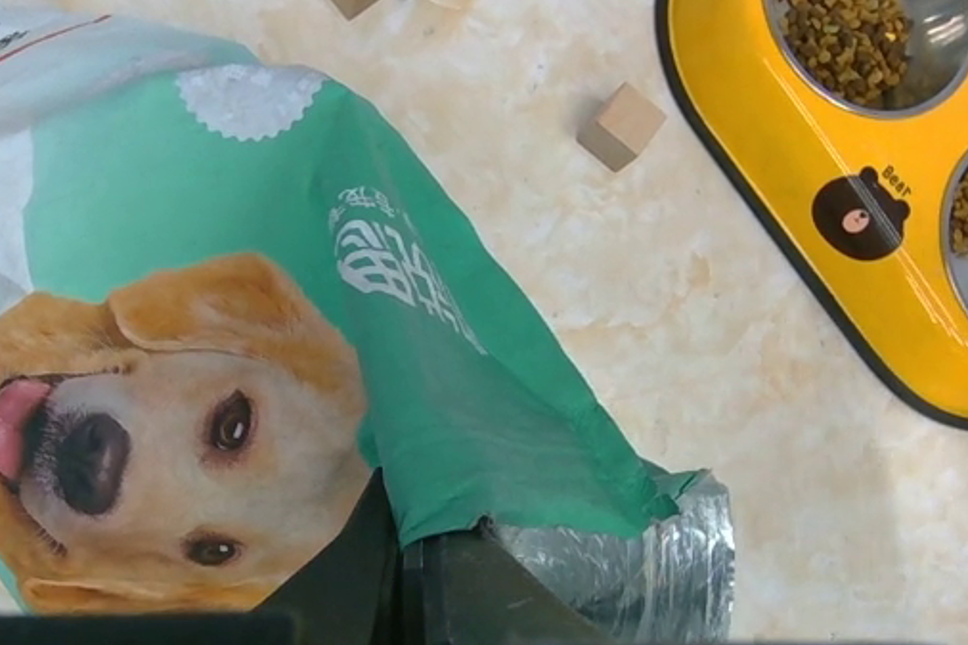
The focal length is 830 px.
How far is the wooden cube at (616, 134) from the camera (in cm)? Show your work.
True size ≈ 3.8 cm
Opposite edges: (598, 156), (647, 100)
Size in the image = √((647 - 598)² + (156 - 100)²) = 74 px
Depth = focal length × true size / size in the image = 830 × 3.8 / 74 = 42.6 cm
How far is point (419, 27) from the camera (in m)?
0.456
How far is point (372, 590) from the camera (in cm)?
8.9
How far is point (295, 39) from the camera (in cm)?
44.3
